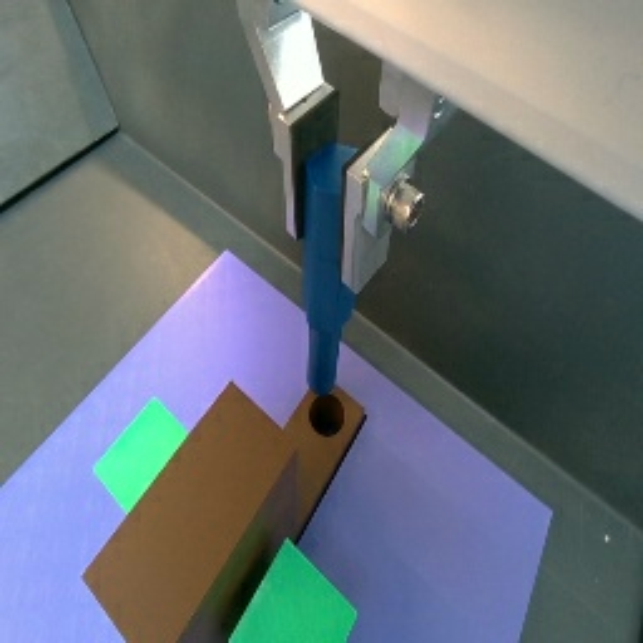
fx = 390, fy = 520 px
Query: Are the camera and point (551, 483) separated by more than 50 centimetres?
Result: No.
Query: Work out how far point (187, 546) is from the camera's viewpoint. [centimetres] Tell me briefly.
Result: 11.2 centimetres from the camera.
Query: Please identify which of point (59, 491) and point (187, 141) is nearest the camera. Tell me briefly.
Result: Point (59, 491).
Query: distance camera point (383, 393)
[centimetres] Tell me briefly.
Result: 22.9 centimetres or so.
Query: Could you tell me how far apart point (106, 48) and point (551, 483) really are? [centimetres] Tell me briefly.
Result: My estimate is 48.8 centimetres.
